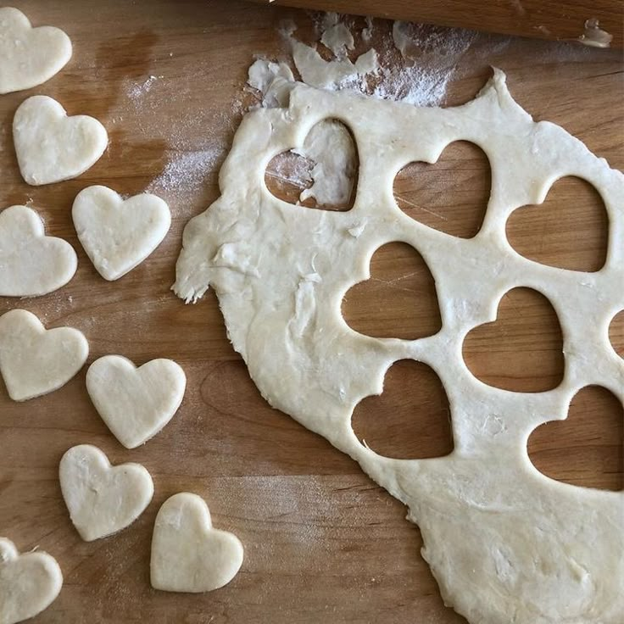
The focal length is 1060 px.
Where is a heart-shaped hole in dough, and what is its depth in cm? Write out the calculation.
Location: (518, 345)
Opposite edges: (495, 387), (544, 297)
Size in pixels = √((544 - 495)² + (387 - 297)²) = 102 px
Real size ≈ 5.8 cm
Depth = focal length · real size / size in pixels = 1060 · 5.8 / 102 = 60.3 cm
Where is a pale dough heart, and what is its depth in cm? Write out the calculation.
Location: (192, 548)
Opposite edges: (167, 499), (212, 589)
Size in pixels = √((212 - 167)² + (589 - 499)²) = 101 px
Real size ≈ 5.6 cm
Depth = focal length · real size / size in pixels = 1060 · 5.6 / 101 = 58.8 cm
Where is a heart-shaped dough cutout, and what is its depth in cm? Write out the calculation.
Location: (135, 396)
Opposite edges: (86, 389), (181, 401)
Size in pixels = √((181 - 86)² + (401 - 389)²) = 96 px
Real size ≈ 5.4 cm
Depth = focal length · real size / size in pixels = 1060 · 5.4 / 96 = 59.6 cm
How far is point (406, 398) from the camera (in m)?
0.60
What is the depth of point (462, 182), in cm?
61.7
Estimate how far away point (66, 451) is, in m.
0.60
